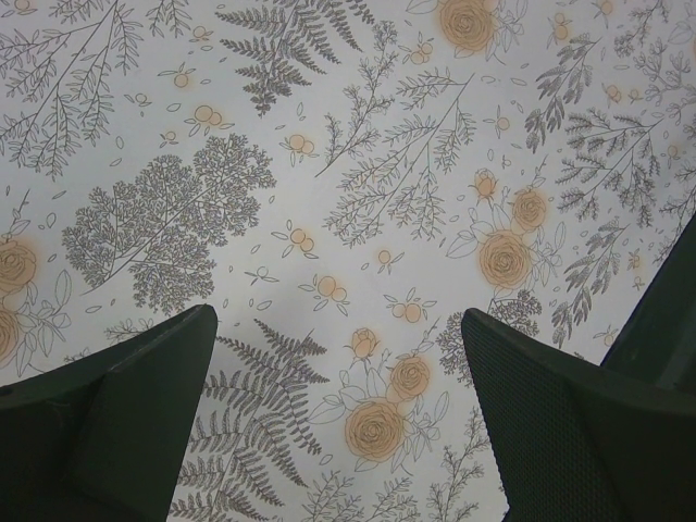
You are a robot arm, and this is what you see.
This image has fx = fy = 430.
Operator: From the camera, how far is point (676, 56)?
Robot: approximately 338 millimeters
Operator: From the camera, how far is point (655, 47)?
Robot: approximately 334 millimeters
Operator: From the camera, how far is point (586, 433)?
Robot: approximately 74 millimeters
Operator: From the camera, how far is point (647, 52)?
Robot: approximately 332 millimeters
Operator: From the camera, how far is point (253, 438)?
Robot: approximately 261 millimeters
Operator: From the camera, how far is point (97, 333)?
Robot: approximately 246 millimeters
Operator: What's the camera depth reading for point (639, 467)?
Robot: approximately 61 millimeters
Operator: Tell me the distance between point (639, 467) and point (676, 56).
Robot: approximately 408 millimeters
